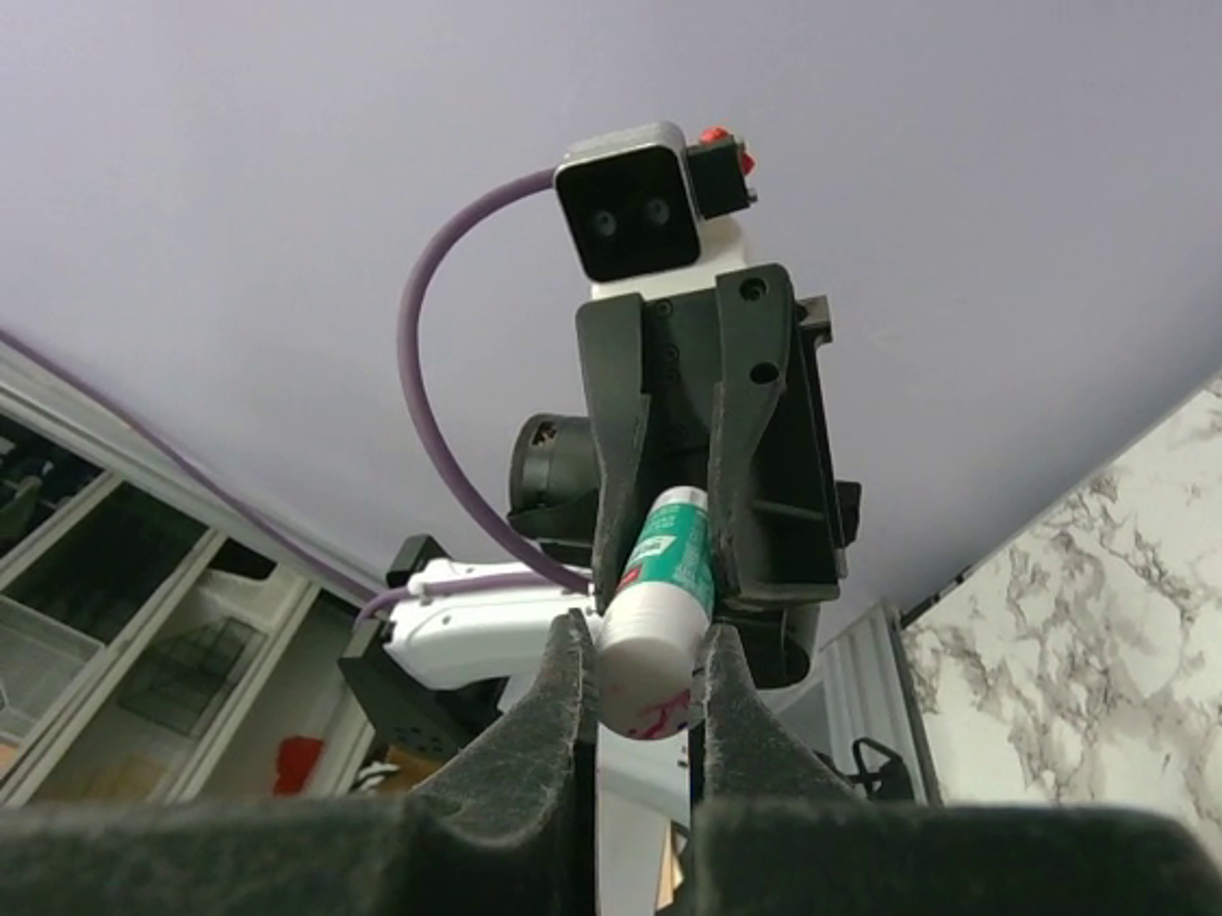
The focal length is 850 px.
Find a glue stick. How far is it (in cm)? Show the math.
Pixel: (658, 613)
Endpoints: (612, 602), (708, 621)
Apparent span = sqrt((708 - 612)**2 + (621 - 602)**2) = 98 px
Actual span ~ 1.7 cm
Distance from the camera = focal length * actual span / apparent span = 850 * 1.7 / 98 = 14.7 cm
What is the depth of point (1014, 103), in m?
0.600
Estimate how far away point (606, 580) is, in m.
0.183
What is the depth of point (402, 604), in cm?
48.5
